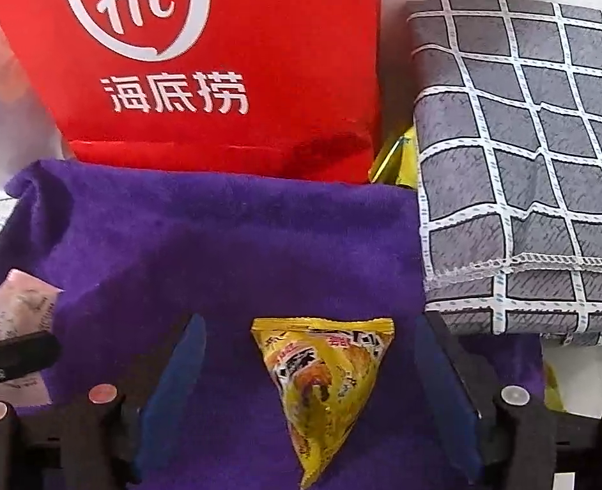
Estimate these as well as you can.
### Please report the distance between the lens and the yellow packet at 324,382. Answer in centimeters. Just the number.
13.6

### Please report the distance between the lens and pixel 466,27. Answer in centimeters. Just the number.
21.7

### Please report the distance between the lens and the grey checked cloth at 589,164. Answer in centimeters. Just the number.
17.5

### Please report the distance between the lens and pixel 225,96. Answer in centimeters. Just the number.
19.2

### Please report the distance between the lens and pixel 275,476. Answer in centimeters. Just the number.
16.2

### Please report the distance between the lens and pixel 439,48. Answer in centimeters. Just the number.
21.3

### does pixel 472,313 sit further than 30 centimeters away from the lens
No

